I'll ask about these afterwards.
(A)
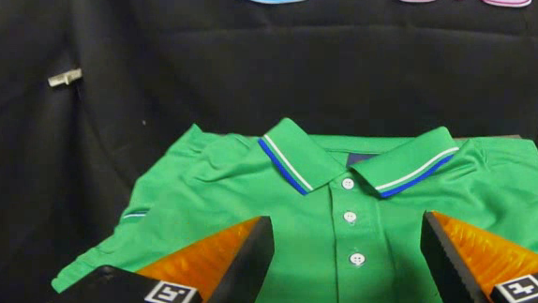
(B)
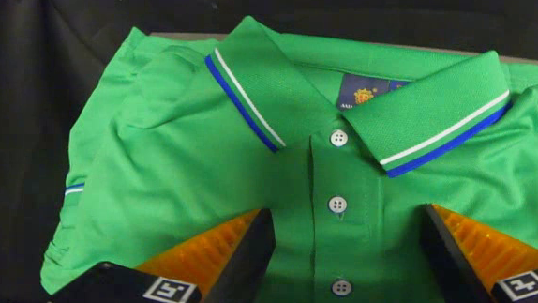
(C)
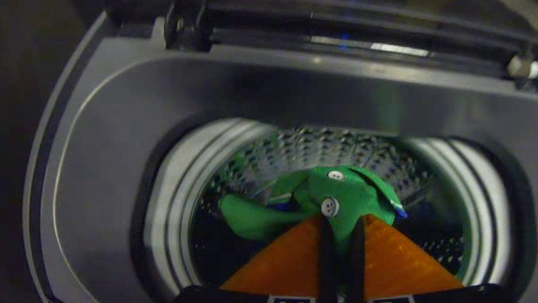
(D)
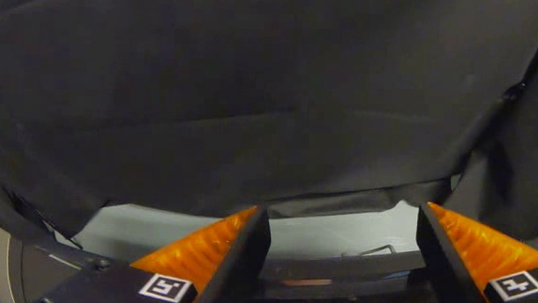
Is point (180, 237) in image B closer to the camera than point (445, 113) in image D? yes
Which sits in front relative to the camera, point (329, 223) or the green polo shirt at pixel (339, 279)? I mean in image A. the green polo shirt at pixel (339, 279)
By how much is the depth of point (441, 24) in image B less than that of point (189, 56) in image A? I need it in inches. 5.9 in
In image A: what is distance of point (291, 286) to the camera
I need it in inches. roughly 7.1 in
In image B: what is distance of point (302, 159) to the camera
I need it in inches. roughly 7.1 in
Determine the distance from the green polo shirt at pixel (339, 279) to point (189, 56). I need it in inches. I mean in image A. roughly 29.0 in
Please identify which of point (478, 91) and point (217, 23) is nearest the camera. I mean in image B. point (478, 91)
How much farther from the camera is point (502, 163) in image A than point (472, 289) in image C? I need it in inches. 6.2 in
